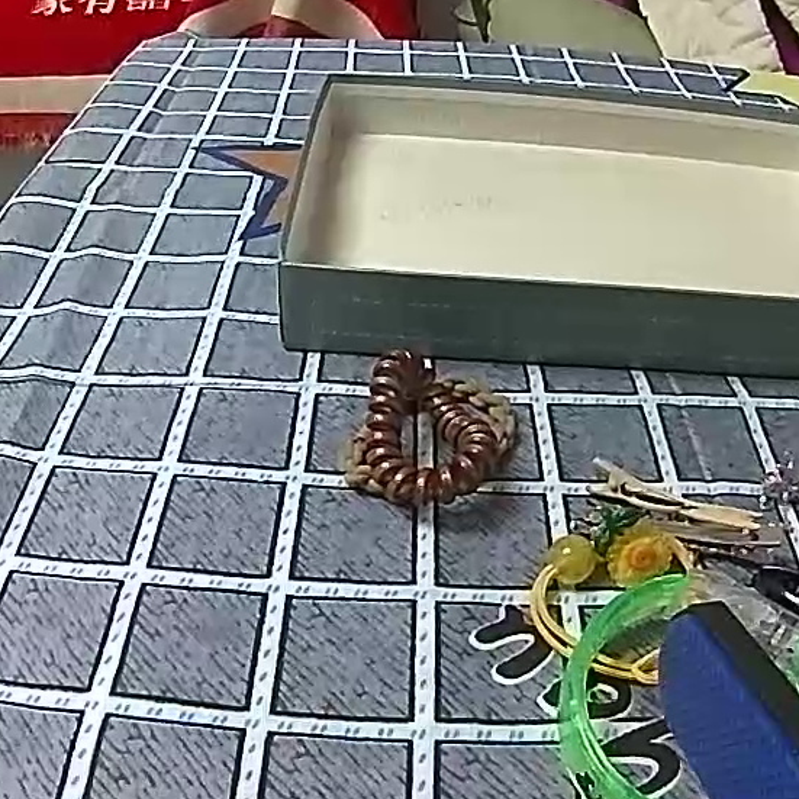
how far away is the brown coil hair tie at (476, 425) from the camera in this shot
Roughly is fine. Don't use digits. Twenty-six centimetres
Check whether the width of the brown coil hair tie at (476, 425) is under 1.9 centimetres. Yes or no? No
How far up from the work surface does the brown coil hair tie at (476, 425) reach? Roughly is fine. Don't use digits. Two centimetres
